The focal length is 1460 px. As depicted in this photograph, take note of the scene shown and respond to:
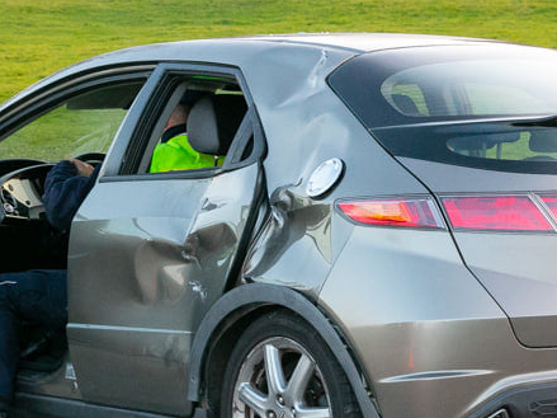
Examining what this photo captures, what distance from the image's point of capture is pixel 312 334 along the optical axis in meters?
4.60

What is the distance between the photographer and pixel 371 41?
210 inches

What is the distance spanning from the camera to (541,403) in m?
4.28

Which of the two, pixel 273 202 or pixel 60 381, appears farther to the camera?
pixel 60 381

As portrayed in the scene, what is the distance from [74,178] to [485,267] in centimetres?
191

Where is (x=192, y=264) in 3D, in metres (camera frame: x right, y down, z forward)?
(-0.30, 0.19, 5.04)

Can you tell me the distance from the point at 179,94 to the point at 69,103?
738 millimetres

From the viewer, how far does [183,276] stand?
16.7ft

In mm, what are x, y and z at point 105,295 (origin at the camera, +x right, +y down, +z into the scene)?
(-639, 319, 5375)

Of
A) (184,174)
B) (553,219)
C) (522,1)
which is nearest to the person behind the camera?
(553,219)

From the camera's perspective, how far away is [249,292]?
15.6ft

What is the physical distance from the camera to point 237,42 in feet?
17.6

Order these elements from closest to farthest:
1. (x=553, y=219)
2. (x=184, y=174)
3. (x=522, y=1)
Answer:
(x=553, y=219) → (x=184, y=174) → (x=522, y=1)

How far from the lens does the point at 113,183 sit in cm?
545

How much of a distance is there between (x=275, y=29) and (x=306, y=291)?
32.1 meters

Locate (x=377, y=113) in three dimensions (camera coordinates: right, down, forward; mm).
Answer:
(318, -306, 4703)

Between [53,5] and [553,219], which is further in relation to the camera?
[53,5]

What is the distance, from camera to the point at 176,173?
5217 millimetres

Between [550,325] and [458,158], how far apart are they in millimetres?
582

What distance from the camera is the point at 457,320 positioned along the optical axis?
4263 millimetres

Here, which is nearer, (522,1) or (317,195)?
(317,195)

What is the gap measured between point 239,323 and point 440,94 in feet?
3.35

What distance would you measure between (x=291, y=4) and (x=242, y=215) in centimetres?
3972
